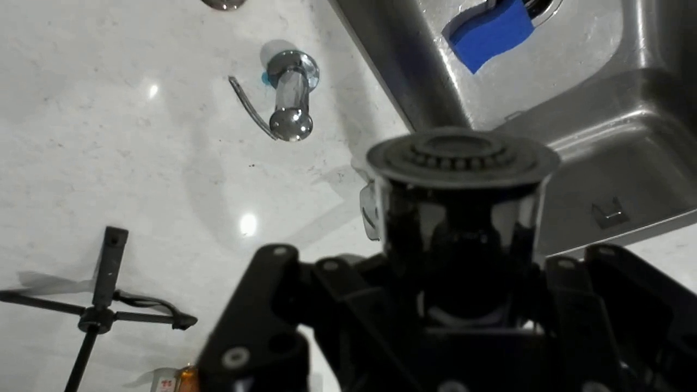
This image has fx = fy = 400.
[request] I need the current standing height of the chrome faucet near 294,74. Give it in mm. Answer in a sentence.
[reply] I'd say 83 mm.
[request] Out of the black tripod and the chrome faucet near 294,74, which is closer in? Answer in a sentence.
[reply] The chrome faucet is closest.
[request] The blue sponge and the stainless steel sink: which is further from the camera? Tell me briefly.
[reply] The stainless steel sink, by depth.
